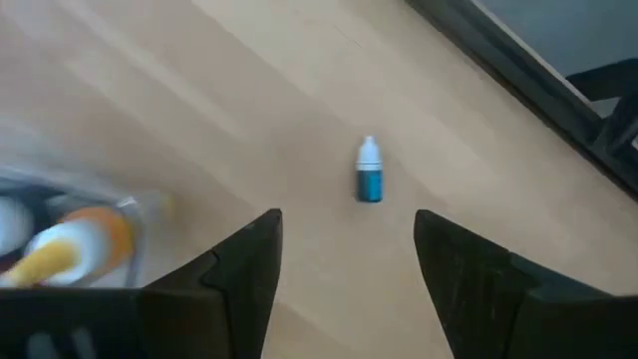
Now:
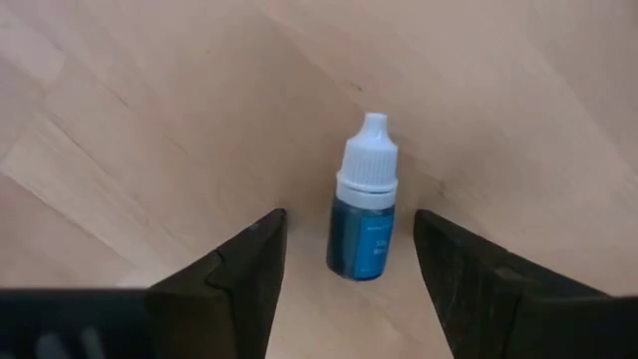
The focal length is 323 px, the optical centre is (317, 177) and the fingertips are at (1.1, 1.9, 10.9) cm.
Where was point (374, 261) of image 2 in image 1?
[377, 193]
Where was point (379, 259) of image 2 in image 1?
[379, 192]
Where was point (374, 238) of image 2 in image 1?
[375, 182]
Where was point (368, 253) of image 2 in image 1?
[374, 189]
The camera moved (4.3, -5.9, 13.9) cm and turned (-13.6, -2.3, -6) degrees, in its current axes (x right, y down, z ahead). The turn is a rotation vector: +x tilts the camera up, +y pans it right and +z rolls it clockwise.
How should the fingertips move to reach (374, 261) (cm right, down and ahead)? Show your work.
In image 1: (377, 193)
Lens distortion: small
Corrected for the turn = (377, 193) rotated by (13.6, 2.3, 6) degrees = (394, 123)
Shift in y = 123 - 261 = -138 px
Pixels from centre = 123 - 177 = -54 px
Depth = (focal length × move down - pixels from centre × move ahead) / shift = (323 × (-5.9) - (-54) × 13.9) / (-138) = (-1905.7 - (-750.6)) / (-138) = -1155.1 / (-138) = 8.4 cm
Right of the camera = (x - centre x) × depth / focal length = (374 - 317) × 8.4 / 323 = 1.5 cm
Down from the camera = (y - centre y) × depth / focal length = (261 - 177) × 8.4 / 323 = 2.2 cm
Offset = (right, down, depth) - fingertips = (1.5, 2.2, 8.4) - (1.1, 1.9, 10.9) = (0.4, 0.3, -2.5) cm
Between the fingers? yes
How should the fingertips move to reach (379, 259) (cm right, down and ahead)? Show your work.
In image 1: (379, 192)
Lens distortion: small
Corrected for the turn = (379, 192) rotated by (13.6, 2.3, 6) degrees = (396, 122)
Shift in y = 122 - 259 = -137 px
Pixels from centre = 122 - 177 = -55 px
Depth = (focal length × move down - pixels from centre × move ahead) / shift = (323 × (-5.9) - (-55) × 13.9) / (-137) = (-1905.7 - (-764.5)) / (-137) = -1141.2 / (-137) = 8.3 cm
Right of the camera = (x - centre x) × depth / focal length = (379 - 317) × 8.3 / 323 = 1.6 cm
Down from the camera = (y - centre y) × depth / focal length = (259 - 177) × 8.3 / 323 = 2.1 cm
Offset = (right, down, depth) - fingertips = (1.6, 2.1, 8.3) - (1.1, 1.9, 10.9) = (0.5, 0.2, -2.6) cm
Between the fingers? yes
